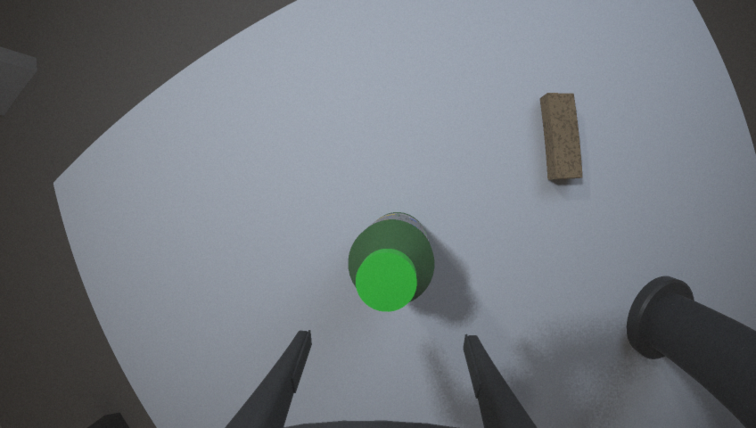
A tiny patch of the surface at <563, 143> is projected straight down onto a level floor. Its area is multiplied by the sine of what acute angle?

approx. 90 degrees

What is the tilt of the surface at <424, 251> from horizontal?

approx. 65 degrees

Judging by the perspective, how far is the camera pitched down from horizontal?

approx. 84 degrees

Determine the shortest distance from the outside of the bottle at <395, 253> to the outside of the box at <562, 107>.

approx. 4.9 inches

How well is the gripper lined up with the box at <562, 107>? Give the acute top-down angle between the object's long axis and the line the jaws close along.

approx. 85 degrees

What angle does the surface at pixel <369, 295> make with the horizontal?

approx. 0 degrees

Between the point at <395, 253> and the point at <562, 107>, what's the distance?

approx. 8.5 inches

